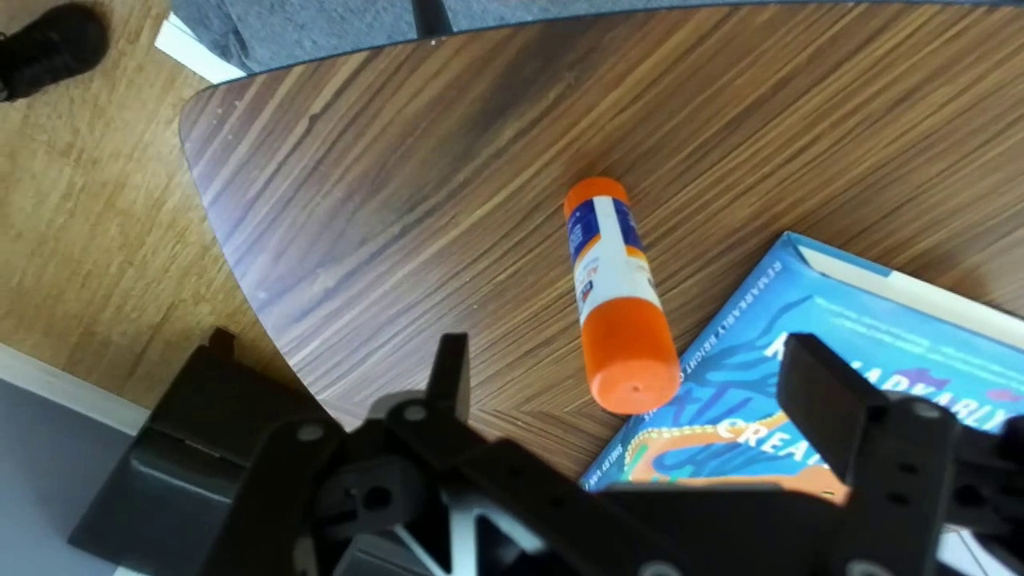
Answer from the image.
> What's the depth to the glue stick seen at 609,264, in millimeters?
197 millimeters.
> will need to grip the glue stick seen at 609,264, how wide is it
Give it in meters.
0.026 meters.
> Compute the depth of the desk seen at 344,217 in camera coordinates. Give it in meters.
0.257 meters.
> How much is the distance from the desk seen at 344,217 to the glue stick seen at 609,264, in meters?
0.124 meters.
